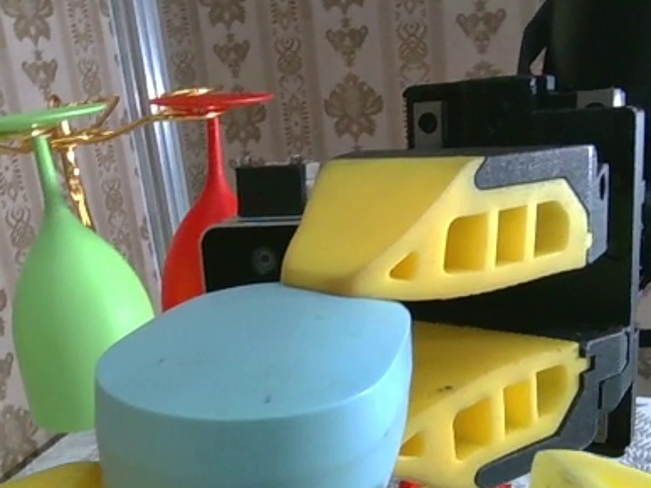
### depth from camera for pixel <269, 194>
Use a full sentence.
Relative to the camera, pixel <269, 194> sits at a depth of 217 millimetres.

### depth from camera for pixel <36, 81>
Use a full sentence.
Relative to the camera, pixel <36, 81> sits at a depth of 657 millimetres.

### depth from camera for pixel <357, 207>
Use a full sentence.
Relative to the camera, pixel <357, 207> sits at a depth of 119 millimetres.

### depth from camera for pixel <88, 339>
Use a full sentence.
Relative to the camera, pixel <88, 339> sits at a depth of 344 millimetres.

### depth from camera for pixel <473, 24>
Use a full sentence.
Relative to the camera, pixel <473, 24> sits at a depth of 654 millimetres.

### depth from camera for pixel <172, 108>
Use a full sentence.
Relative to the camera, pixel <172, 108> sits at a depth of 383 millimetres.

